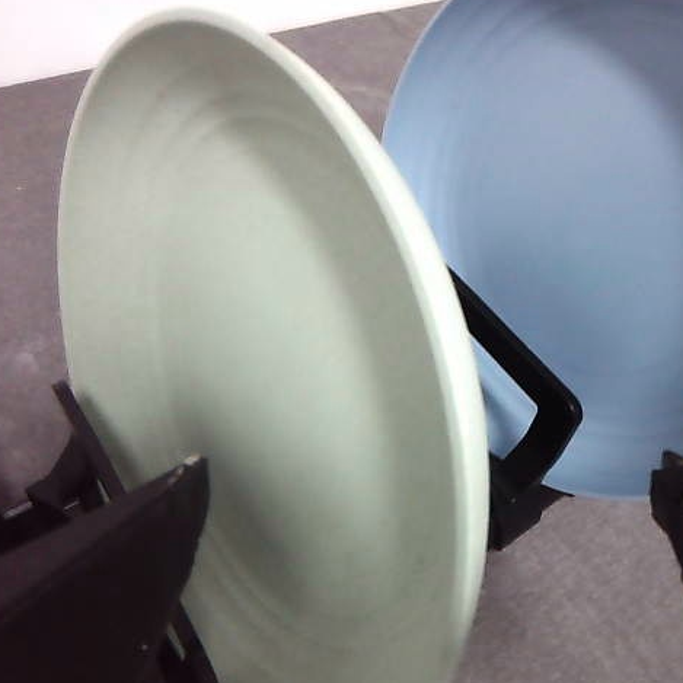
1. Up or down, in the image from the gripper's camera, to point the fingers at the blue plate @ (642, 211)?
Up.
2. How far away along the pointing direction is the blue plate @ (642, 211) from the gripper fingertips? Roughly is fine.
137 millimetres.
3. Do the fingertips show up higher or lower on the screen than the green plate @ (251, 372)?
Lower.
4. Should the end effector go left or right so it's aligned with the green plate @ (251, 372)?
Left.
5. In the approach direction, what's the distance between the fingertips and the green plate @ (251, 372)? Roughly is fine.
72 millimetres.
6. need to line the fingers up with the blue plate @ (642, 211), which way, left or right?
Right.
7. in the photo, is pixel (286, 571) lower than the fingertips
Yes.
